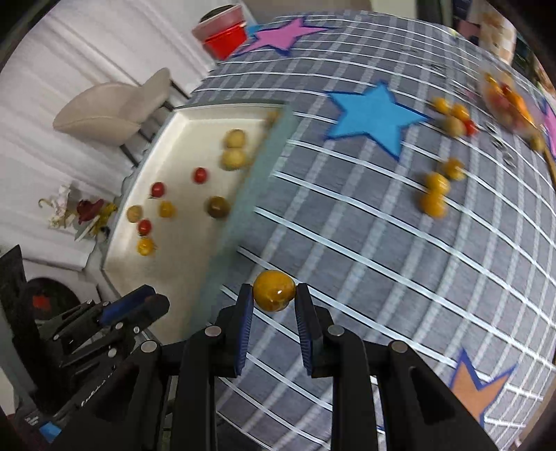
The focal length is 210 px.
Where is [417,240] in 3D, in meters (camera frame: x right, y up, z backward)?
(0.124, -0.003, -0.153)

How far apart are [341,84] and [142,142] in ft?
5.210

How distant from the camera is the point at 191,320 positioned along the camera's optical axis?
0.174m

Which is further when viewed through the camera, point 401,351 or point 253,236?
point 253,236

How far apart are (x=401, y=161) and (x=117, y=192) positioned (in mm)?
1796

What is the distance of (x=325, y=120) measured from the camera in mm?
214

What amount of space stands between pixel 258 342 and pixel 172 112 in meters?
0.354

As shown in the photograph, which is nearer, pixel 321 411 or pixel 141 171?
pixel 321 411

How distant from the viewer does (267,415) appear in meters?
0.157

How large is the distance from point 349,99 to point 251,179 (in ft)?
0.534

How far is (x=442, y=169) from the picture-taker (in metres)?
0.154

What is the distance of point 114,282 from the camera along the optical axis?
24.7 centimetres

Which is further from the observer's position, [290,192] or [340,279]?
[290,192]

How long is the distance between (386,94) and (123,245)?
436mm

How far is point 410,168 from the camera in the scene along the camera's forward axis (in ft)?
0.551

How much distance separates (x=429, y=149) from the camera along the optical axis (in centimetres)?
16.3

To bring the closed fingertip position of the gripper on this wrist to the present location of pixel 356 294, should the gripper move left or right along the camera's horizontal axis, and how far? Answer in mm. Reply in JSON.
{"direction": "right", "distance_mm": 68}

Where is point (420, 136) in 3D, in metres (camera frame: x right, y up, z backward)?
(0.157, 0.106, -0.169)

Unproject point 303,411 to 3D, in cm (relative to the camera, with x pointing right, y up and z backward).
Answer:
(2.8, -16.4, -14.8)

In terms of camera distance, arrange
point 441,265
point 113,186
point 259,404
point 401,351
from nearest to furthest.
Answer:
point 401,351 → point 441,265 → point 259,404 → point 113,186

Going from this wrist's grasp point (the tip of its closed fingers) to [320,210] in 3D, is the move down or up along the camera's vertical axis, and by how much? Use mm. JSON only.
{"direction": "up", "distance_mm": 60}

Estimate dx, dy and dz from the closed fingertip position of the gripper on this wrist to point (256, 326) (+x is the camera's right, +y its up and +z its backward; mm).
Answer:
(-17, -48, -57)

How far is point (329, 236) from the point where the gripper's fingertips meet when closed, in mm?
81

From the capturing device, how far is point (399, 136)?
17.8 centimetres

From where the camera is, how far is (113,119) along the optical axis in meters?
0.660

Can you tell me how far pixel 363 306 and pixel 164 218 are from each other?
0.837 feet

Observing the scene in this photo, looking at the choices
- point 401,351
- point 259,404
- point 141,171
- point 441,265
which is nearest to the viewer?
point 401,351
